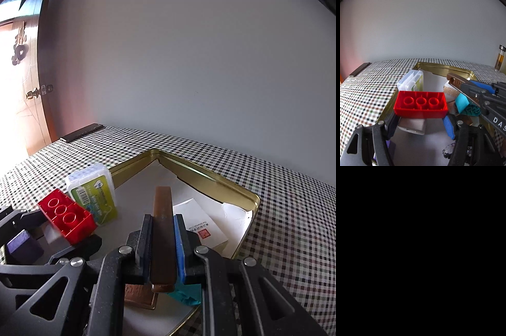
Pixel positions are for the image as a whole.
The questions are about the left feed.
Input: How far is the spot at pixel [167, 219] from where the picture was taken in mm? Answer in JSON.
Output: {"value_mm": 116}
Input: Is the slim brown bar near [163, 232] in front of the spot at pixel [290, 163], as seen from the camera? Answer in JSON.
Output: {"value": true}
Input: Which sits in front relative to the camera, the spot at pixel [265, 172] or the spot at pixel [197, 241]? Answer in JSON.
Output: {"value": "spot at pixel [197, 241]"}
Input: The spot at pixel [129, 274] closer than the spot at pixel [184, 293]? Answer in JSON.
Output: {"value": true}
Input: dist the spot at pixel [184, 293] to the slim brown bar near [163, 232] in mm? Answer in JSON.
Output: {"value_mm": 55}
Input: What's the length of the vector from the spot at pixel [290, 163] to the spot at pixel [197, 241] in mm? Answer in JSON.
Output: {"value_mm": 404}
